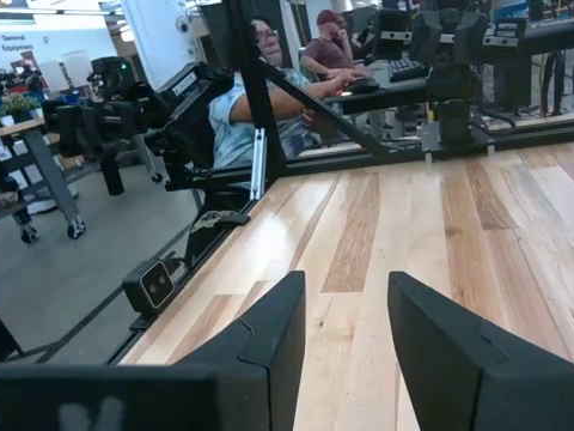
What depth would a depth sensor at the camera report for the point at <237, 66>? 757 mm
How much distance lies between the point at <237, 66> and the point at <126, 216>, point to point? 3141 mm
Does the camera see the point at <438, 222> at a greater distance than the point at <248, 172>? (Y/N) N
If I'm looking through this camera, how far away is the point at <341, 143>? 900 mm
